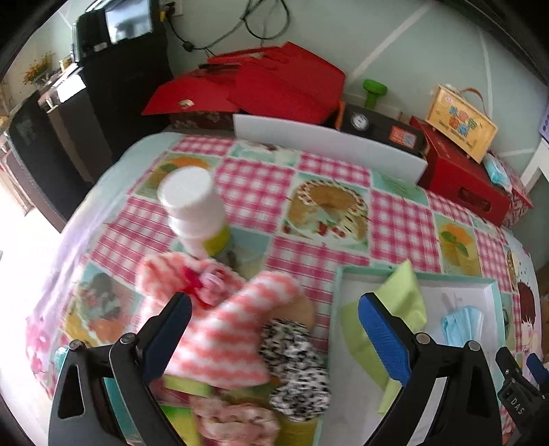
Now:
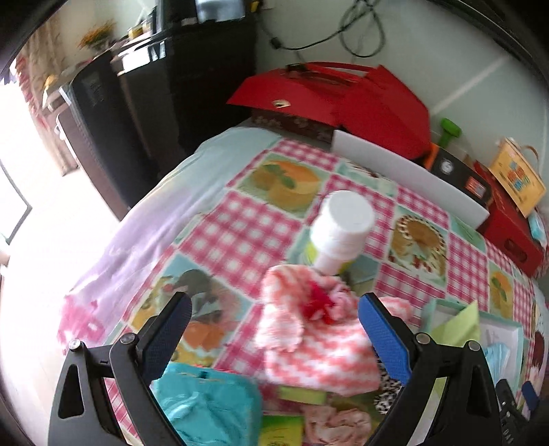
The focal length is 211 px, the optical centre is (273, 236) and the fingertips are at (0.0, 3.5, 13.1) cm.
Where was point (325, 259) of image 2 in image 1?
[184, 241]
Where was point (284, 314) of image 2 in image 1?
[154, 302]
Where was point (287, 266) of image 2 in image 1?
[160, 255]
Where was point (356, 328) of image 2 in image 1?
[218, 311]
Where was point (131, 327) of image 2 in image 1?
[65, 333]
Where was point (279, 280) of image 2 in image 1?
[150, 269]
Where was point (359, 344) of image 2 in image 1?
[217, 328]
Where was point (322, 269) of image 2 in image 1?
[193, 252]
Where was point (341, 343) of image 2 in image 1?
[199, 326]
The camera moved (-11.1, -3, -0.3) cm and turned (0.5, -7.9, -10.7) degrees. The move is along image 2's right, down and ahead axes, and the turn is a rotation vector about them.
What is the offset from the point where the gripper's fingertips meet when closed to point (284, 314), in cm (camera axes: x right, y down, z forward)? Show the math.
In image 1: (154, 302)
Lens distortion: too large to triangulate
Depth ≈ 19.6 cm
Right of the camera ≈ 1.1 cm
Down from the camera ≈ 7.7 cm
Offset = (right, down, depth) - fingertips = (1.1, 7.7, 19.6) - (0.0, 3.5, 13.1) = (1.1, 4.2, 6.5) cm
Between the fingers? no
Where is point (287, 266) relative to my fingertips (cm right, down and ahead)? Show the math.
In image 1: (160, 255)
Lens distortion: too large to triangulate
Depth ≈ 22.5 cm
Right of the camera = (x - centre x) · depth / focal length = (287 - 273) · 22.5 / 211 = 1.5 cm
Down from the camera = (y - centre y) · depth / focal length = (266 - 236) · 22.5 / 211 = 3.2 cm
Offset = (right, down, depth) - fingertips = (1.5, 3.2, 22.5) - (0.0, 3.5, 13.1) = (1.5, -0.3, 9.4) cm
Between the fingers? no
